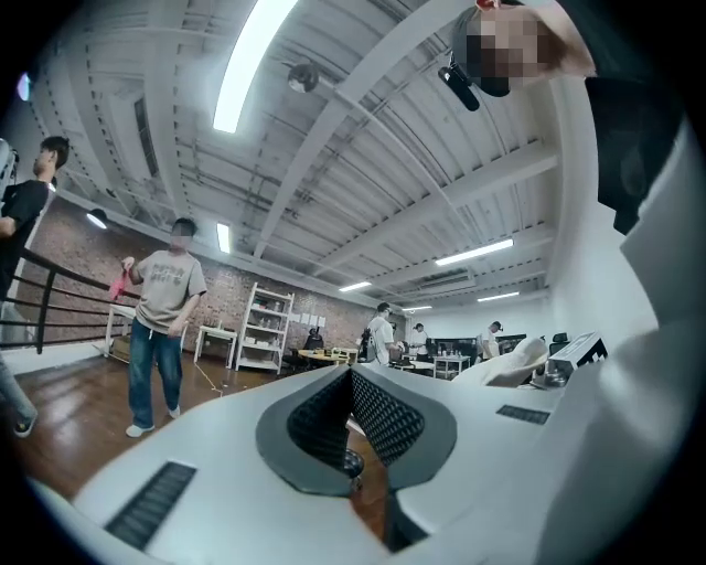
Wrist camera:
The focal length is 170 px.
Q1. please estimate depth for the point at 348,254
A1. 3.352 meters.

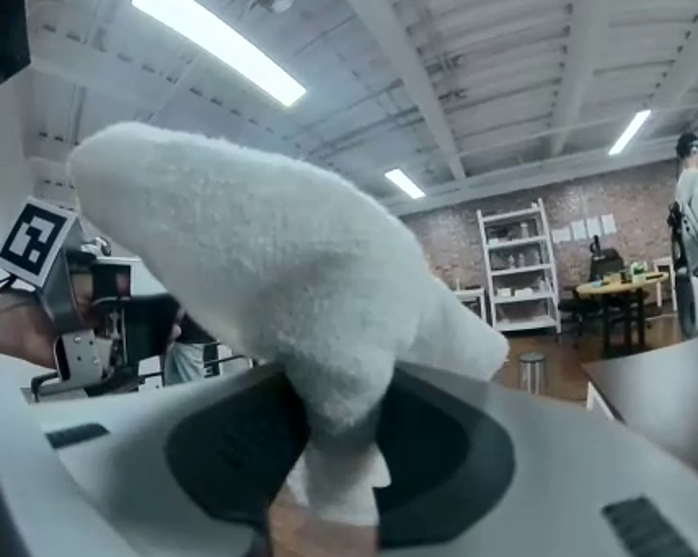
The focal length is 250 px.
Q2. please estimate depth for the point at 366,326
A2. 0.098 meters.

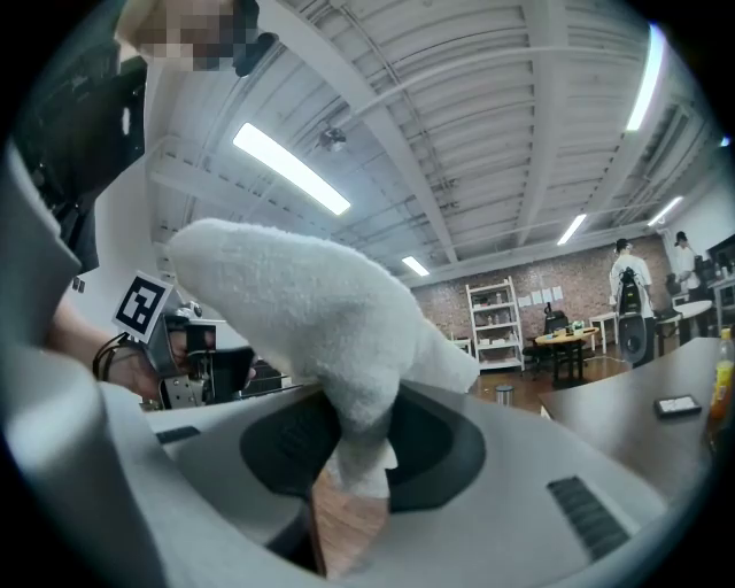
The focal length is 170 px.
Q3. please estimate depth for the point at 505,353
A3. 3.322 meters.

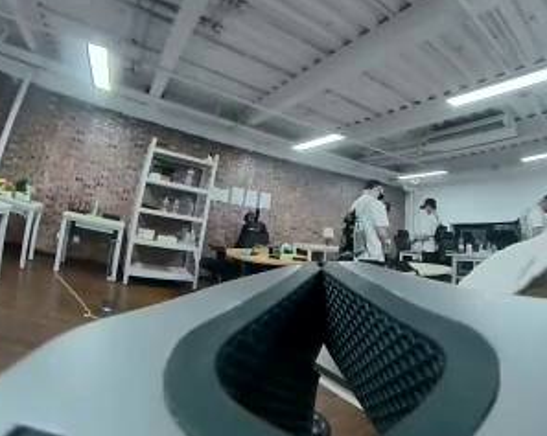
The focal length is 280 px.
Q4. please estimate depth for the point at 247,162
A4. 5.205 meters.

